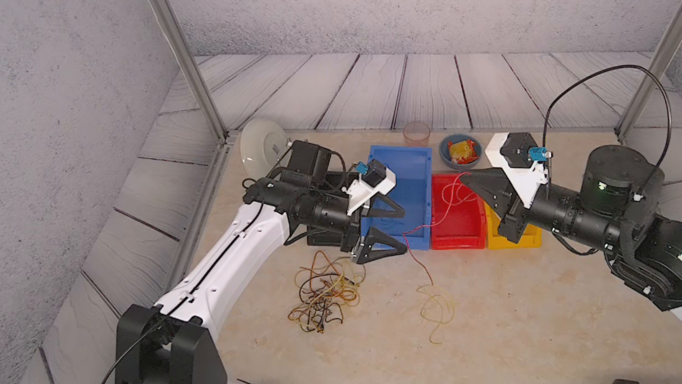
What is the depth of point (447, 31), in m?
1.030
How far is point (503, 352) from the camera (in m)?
0.841
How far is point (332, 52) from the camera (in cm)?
107.4
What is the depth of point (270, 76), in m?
1.134
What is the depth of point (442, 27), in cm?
102.5
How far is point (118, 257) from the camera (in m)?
0.826
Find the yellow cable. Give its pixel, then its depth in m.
(452, 282), 0.948 m
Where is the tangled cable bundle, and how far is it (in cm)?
(324, 289), 90.4 cm
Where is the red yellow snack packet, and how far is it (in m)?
(465, 150), 1.136 m
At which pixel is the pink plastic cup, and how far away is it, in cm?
(415, 135), 114.7 cm
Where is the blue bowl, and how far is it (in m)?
(465, 151), 1.136 m
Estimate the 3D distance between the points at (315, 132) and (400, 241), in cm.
67.5
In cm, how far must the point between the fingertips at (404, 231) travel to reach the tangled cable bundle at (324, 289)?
29.7
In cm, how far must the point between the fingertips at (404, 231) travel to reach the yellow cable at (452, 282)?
30.0
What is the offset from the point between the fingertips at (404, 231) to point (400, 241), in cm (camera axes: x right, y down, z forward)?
-0.8, 1.0, -3.5
